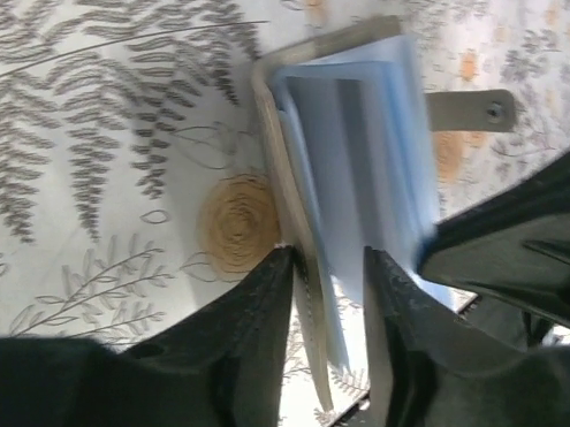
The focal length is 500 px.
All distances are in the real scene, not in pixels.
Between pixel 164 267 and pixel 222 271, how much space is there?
24mm

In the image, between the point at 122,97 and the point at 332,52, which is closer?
the point at 122,97

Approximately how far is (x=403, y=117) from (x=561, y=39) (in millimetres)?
328

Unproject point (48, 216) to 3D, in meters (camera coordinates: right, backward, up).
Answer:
(-0.066, -0.146, -0.001)

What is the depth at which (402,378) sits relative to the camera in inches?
2.64

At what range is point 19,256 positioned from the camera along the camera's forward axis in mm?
143

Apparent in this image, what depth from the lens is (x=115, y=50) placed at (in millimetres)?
152

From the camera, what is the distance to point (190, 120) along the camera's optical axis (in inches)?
6.73

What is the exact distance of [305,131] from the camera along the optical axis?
164 mm

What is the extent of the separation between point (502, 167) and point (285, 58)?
210 millimetres

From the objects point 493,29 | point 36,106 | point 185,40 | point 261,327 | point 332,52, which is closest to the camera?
point 261,327

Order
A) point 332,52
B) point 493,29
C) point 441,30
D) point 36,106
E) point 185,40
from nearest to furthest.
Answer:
point 36,106 → point 185,40 → point 332,52 → point 441,30 → point 493,29

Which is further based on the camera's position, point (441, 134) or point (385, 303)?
point (441, 134)

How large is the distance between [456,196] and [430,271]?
15.0 centimetres

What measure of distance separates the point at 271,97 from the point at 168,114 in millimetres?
34

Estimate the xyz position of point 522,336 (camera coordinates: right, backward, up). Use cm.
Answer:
(19.2, -38.5, -10.0)

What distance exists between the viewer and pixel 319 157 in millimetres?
165

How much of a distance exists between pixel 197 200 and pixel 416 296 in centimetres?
9.9

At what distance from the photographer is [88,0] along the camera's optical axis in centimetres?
14.5

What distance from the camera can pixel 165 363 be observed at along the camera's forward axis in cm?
7.0

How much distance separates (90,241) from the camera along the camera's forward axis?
15.5 centimetres

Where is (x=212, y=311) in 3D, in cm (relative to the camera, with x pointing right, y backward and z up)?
(-1.3, -9.6, -1.8)

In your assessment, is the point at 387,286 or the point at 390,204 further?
the point at 390,204
